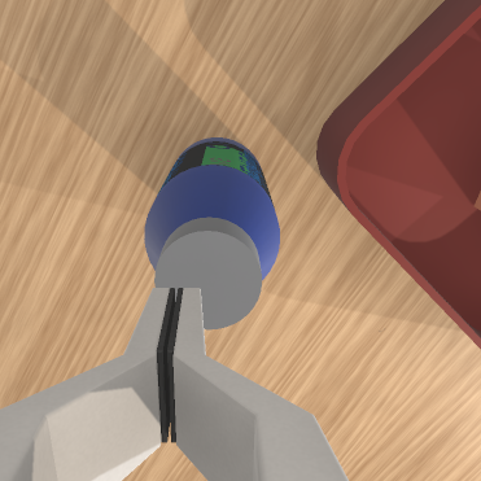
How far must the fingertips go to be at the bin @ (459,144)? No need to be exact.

About 0.19 m.

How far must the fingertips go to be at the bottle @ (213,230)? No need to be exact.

About 0.03 m.

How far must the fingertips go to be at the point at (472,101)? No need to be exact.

About 0.19 m.

